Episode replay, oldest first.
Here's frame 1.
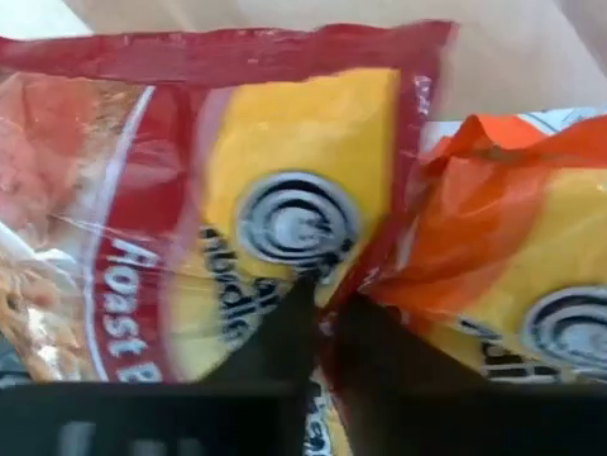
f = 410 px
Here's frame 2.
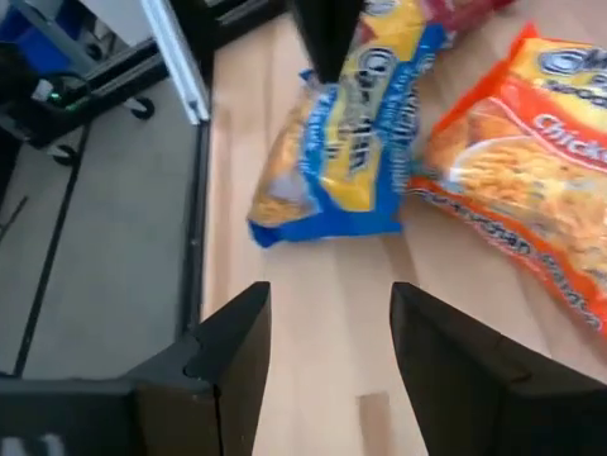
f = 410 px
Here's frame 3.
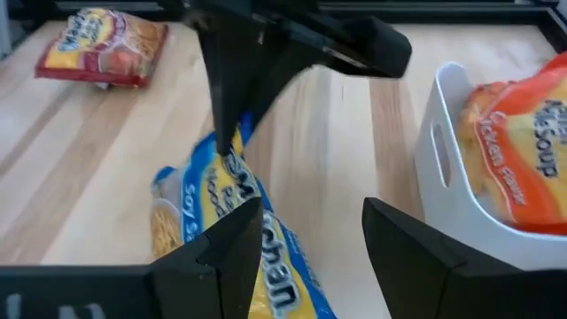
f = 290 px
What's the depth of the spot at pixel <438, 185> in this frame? 199 mm.
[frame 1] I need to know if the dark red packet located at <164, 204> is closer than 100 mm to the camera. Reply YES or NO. YES.
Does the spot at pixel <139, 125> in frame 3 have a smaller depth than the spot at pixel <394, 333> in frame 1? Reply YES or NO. NO.
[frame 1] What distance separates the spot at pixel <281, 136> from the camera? 69 mm.
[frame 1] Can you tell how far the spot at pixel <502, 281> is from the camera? 70 mm.
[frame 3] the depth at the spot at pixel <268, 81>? 154 mm.
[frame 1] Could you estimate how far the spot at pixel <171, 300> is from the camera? 85 mm.
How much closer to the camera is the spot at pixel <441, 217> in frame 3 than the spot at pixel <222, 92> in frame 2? 201 mm.
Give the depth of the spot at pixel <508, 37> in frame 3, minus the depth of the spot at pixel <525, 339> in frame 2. 185 mm.
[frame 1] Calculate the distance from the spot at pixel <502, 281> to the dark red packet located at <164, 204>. 62 mm.
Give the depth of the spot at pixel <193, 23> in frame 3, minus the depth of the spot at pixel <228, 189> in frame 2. -171 mm.
